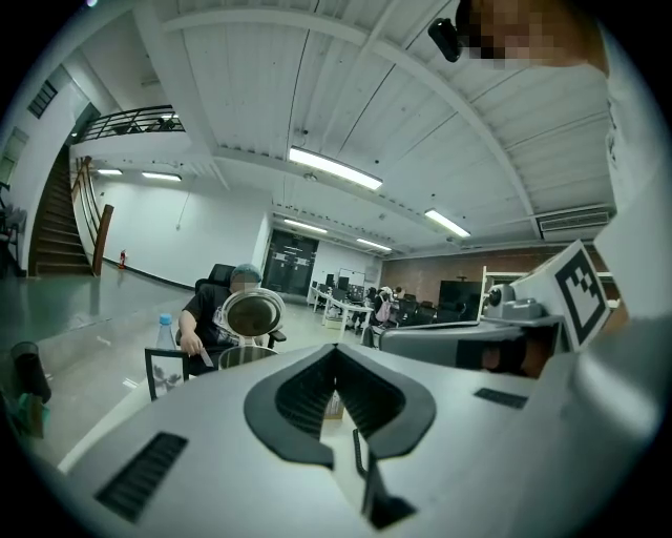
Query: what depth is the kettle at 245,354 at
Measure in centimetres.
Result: Its depth is about 28.6 centimetres.
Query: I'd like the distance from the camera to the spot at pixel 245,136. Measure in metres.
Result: I'd estimate 1.681 metres.
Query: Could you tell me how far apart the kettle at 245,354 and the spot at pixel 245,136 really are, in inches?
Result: That's roughly 107.0 inches.
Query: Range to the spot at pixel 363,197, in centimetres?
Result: It's 264.4 centimetres away.
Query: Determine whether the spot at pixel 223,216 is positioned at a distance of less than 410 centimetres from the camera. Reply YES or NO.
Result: YES.
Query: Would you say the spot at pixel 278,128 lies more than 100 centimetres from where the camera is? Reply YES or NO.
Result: YES.
